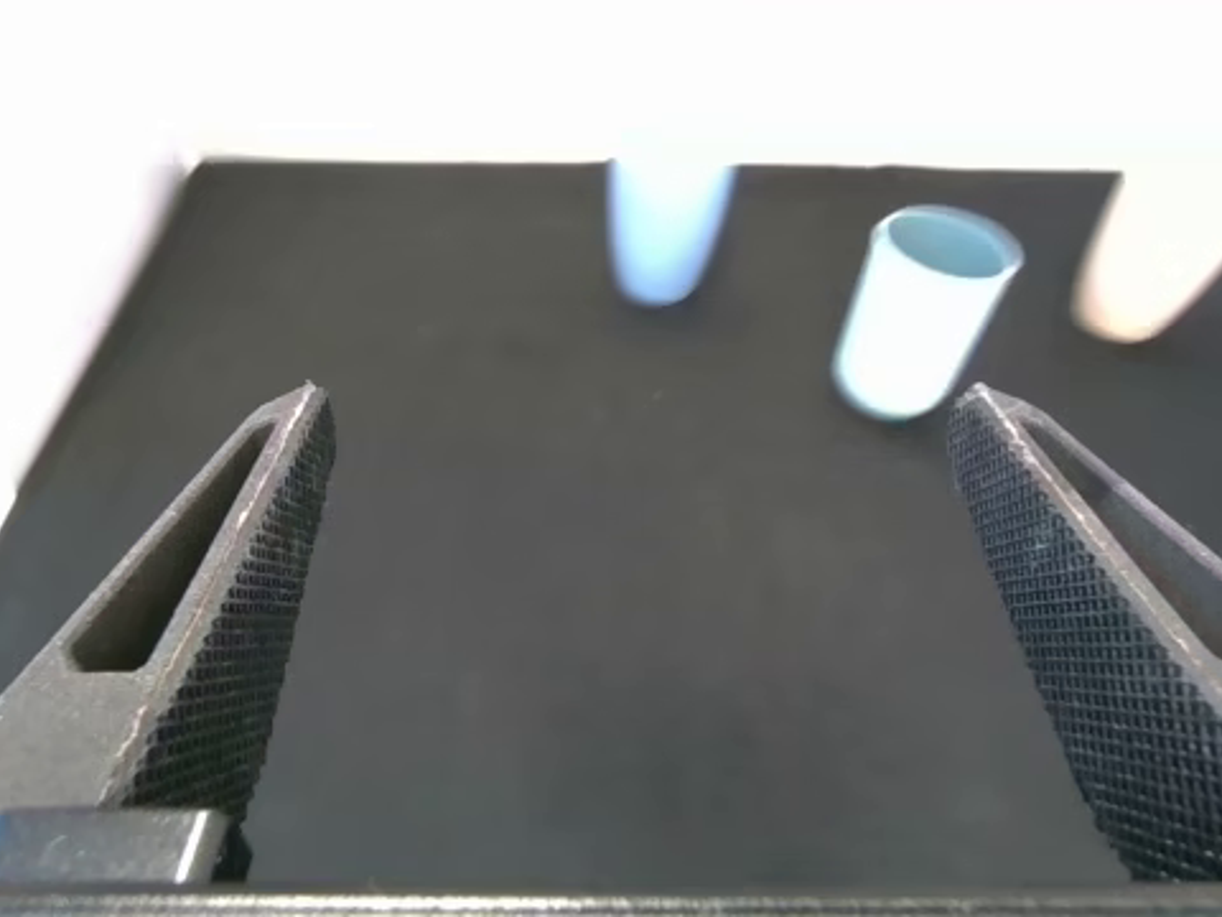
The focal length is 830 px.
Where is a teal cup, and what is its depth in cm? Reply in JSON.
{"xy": [917, 304], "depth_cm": 41.5}
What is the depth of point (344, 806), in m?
0.308
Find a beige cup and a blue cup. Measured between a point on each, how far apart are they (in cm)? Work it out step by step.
Beige cup: at (1164, 255), depth ≈ 48.5 cm
Blue cup: at (668, 227), depth ≈ 50.1 cm
Difference across the image ≈ 29.5 cm
Depth difference = 50.1 - 48.5 = 1.6 cm
Distance = √(difference across the image² + depth difference²) = √(29.5² + 1.6²) = 29.5 cm
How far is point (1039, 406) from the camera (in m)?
0.488
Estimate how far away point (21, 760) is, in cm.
6.8
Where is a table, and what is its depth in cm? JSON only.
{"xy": [528, 561], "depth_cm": 39.4}
